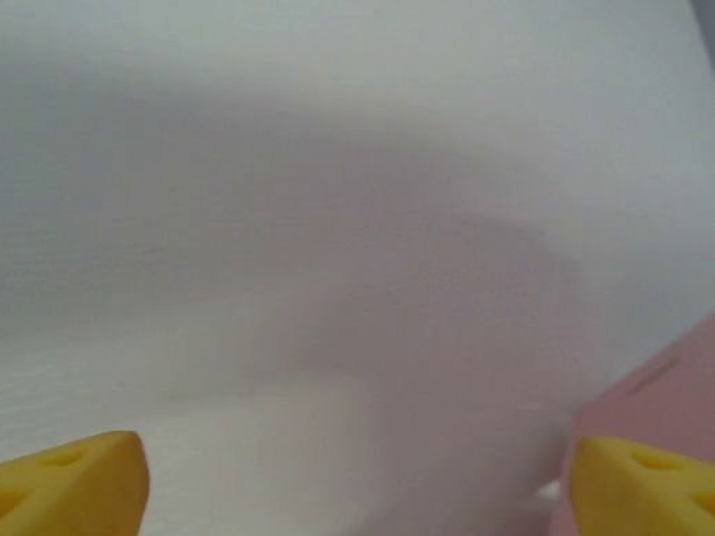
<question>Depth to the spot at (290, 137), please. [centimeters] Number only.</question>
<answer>25.0</answer>
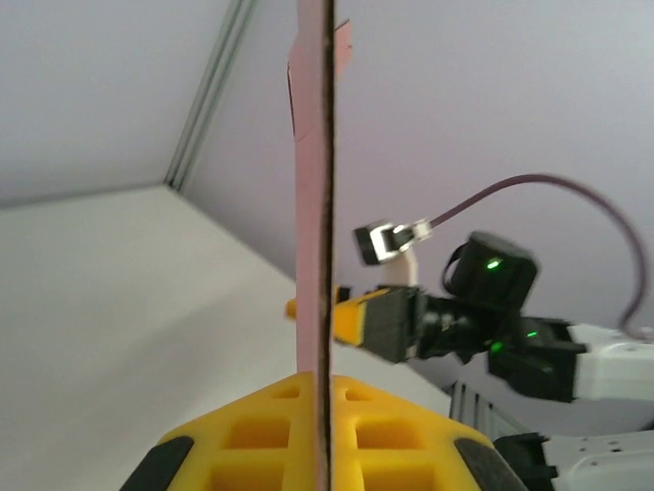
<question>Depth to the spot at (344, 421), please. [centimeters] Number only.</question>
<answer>6.9</answer>
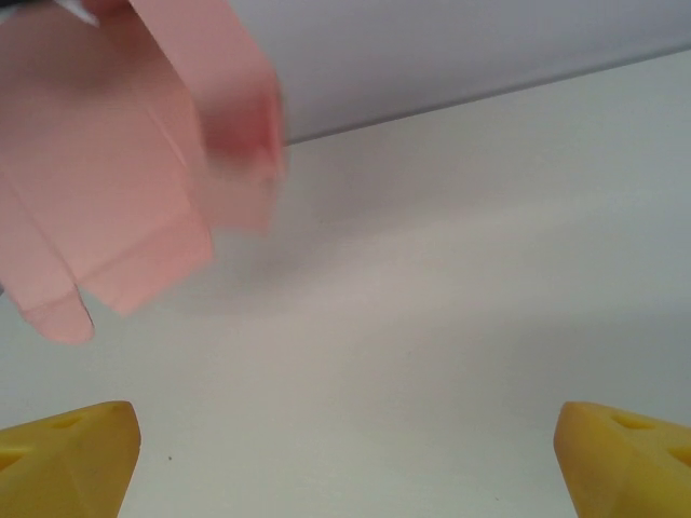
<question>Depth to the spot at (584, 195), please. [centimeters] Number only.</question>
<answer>34.7</answer>
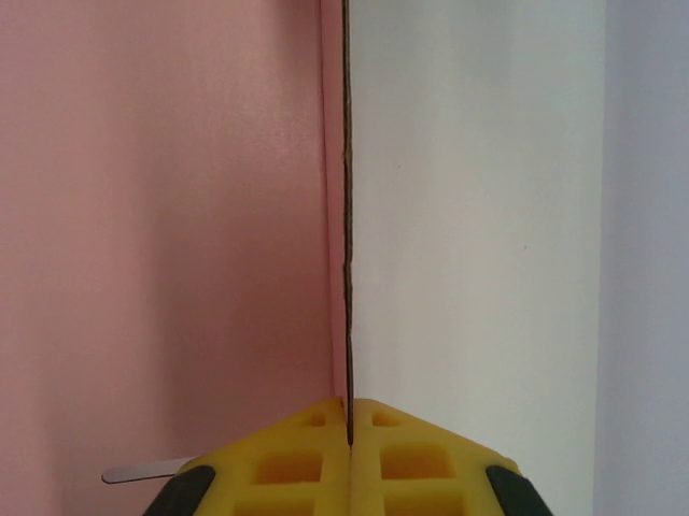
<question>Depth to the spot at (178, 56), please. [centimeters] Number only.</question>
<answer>13.3</answer>
